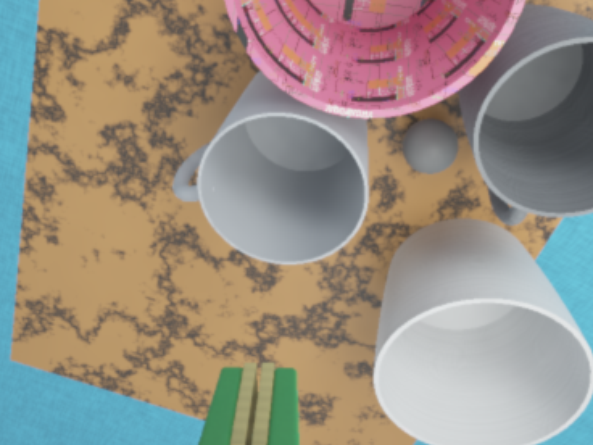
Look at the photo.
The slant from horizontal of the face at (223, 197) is 89 degrees.
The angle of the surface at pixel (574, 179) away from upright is 1 degree.
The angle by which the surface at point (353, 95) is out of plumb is 7 degrees.
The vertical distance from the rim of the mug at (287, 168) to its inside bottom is 11.9 centimeters.
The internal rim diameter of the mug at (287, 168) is 9.5 centimeters.
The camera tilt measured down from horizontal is 57 degrees.
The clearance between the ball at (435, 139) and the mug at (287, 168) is 2.7 centimeters.
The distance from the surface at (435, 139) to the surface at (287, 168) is 11.9 centimeters.
